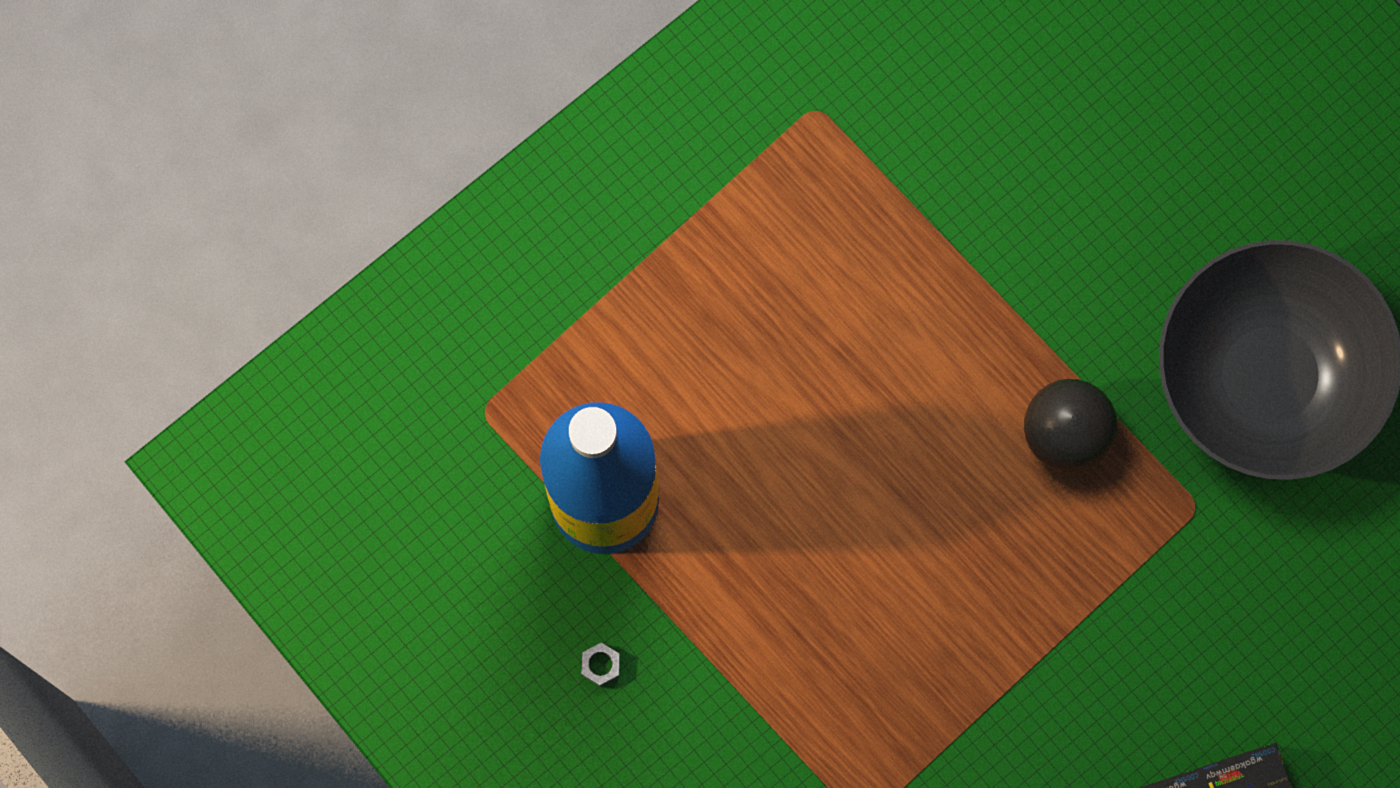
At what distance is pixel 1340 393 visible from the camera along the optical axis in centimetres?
314.6

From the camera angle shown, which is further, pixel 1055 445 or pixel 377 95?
pixel 377 95

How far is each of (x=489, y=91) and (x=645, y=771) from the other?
96.6 centimetres

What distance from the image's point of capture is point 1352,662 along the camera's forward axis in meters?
3.125

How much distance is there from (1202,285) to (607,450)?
1.651ft

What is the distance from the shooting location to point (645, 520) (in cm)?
307.7

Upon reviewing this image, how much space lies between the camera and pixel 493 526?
314.4 cm

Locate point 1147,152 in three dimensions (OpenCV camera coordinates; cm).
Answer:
(31.8, -17.2, 318.8)

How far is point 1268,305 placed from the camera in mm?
3159

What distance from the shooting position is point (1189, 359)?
10.313 feet

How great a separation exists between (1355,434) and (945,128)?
363 mm

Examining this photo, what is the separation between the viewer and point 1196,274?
122.33 inches

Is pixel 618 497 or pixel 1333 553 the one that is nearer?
pixel 618 497

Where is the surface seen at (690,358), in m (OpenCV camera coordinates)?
(-0.007, -0.025, 3.163)

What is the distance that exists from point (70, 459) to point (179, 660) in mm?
199

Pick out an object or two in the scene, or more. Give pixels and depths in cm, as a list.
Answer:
- bottle (600, 477): 291.6 cm
- nut (590, 655): 311.5 cm

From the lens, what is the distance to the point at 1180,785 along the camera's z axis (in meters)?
3.084
